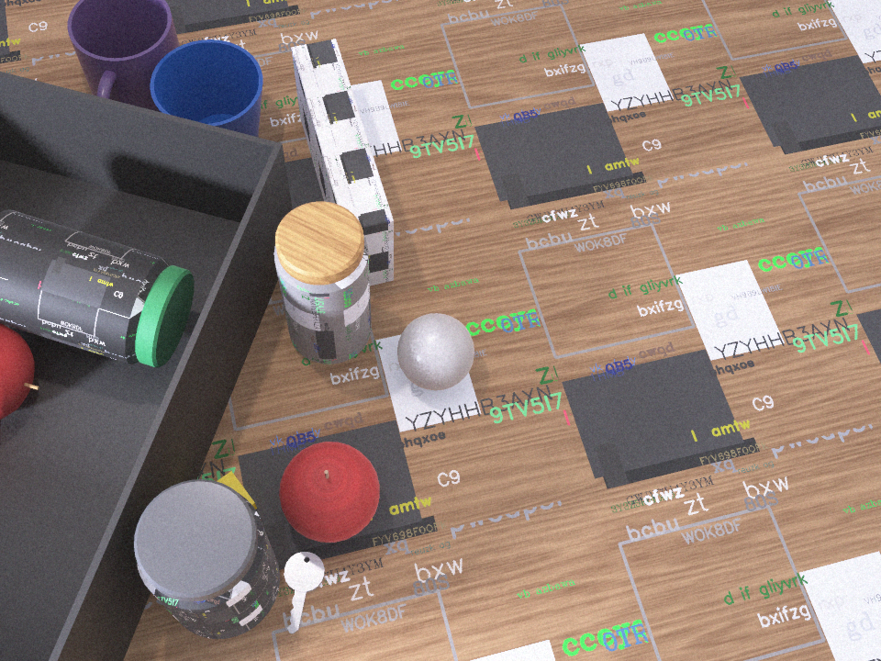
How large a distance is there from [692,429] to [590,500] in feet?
0.32

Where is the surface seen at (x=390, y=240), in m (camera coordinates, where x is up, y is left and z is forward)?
(0.066, 0.037, 0.762)

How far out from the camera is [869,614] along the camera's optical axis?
713 mm

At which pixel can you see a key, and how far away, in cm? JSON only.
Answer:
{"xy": [302, 582], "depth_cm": 70.4}

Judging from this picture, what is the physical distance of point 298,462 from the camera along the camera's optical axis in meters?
0.69

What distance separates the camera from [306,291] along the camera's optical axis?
0.68m

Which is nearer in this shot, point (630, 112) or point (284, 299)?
point (284, 299)

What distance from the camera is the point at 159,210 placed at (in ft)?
2.73

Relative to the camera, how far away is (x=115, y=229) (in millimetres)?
824

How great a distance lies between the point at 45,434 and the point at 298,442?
182mm

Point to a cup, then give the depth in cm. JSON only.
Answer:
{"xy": [210, 85], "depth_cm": 85.3}

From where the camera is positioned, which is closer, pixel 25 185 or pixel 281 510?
pixel 281 510

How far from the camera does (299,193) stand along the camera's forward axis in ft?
2.79

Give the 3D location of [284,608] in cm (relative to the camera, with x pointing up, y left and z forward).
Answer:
(-18.8, 10.5, 69.9)

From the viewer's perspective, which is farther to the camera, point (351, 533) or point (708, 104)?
point (708, 104)

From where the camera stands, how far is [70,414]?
29.60 inches

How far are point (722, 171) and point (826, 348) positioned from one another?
177 millimetres

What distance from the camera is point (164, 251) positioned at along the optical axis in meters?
0.82

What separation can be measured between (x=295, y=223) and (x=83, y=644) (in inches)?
11.28
